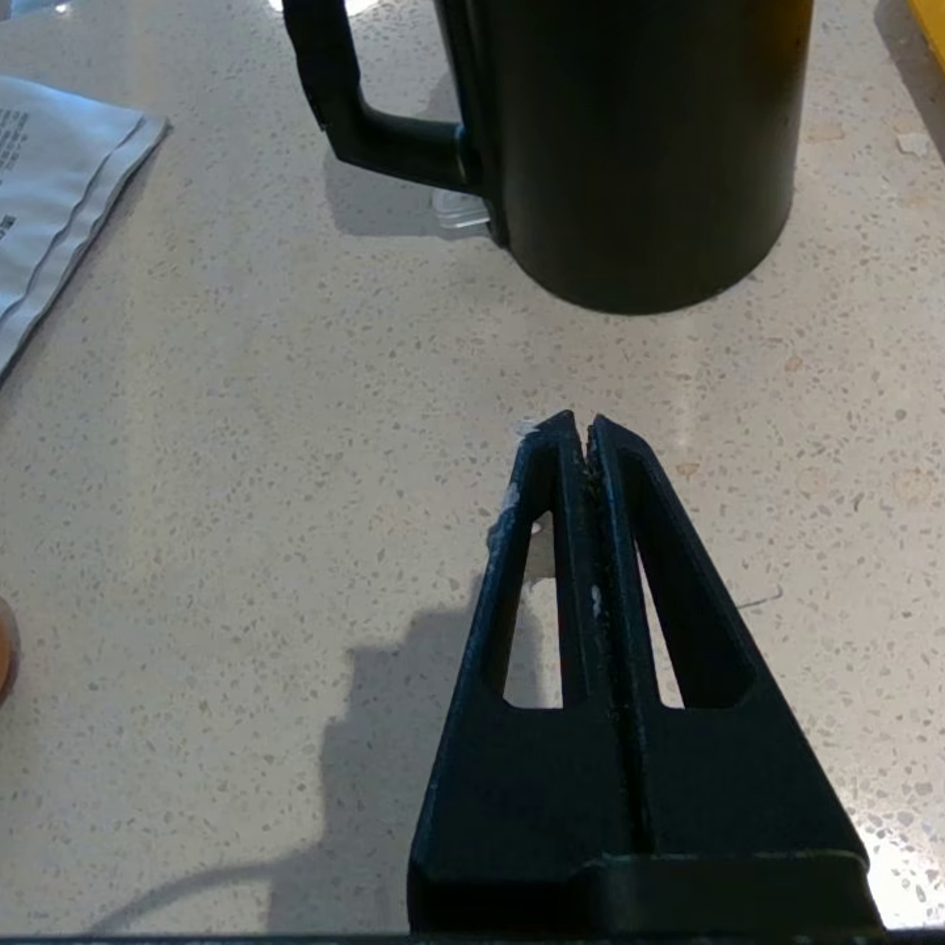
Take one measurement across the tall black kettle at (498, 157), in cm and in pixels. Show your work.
True size: about 17.9 cm
Endpoints: (337, 157), (796, 157)
Size in the image = 796 - 337 = 459 px
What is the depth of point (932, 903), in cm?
27.3
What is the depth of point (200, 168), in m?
0.447
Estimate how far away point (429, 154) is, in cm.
32.8
